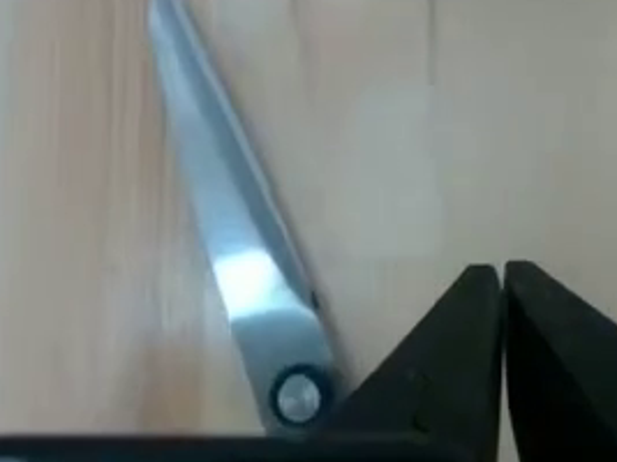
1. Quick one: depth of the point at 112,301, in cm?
14.6 centimeters or so.
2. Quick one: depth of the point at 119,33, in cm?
15.2 centimeters or so.
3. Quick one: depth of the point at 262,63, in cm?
14.6 centimeters or so.
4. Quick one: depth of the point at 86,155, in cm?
15.0 centimeters or so.
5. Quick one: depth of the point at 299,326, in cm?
13.7 centimeters or so.
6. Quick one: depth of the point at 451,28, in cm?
14.1 centimeters or so.
